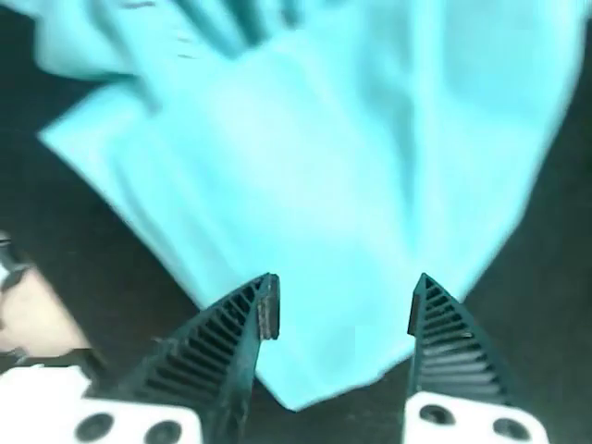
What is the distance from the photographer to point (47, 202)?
168 millimetres

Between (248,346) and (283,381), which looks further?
(283,381)

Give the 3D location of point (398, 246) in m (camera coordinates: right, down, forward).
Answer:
(0.037, 0.010, 0.177)

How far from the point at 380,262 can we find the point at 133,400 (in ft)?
0.384

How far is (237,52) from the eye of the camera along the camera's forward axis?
0.544ft

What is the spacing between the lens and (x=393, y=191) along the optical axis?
175 millimetres

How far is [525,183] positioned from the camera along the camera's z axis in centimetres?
17.2

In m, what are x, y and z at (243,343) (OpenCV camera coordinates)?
(-0.017, 0.030, 0.103)

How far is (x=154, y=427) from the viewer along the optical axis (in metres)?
0.071

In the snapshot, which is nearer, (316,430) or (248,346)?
(248,346)

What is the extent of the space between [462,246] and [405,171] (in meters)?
0.040

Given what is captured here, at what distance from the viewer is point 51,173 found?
166mm

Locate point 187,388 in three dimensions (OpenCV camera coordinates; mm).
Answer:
(-25, 34, 85)

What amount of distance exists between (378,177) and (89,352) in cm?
14.4

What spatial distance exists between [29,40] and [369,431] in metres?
0.209

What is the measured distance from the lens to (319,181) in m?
0.173

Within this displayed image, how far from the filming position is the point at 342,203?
0.174 m

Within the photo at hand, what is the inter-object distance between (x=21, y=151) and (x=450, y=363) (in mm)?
172

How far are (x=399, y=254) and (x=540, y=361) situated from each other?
0.074 meters

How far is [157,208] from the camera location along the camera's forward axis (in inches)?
6.69
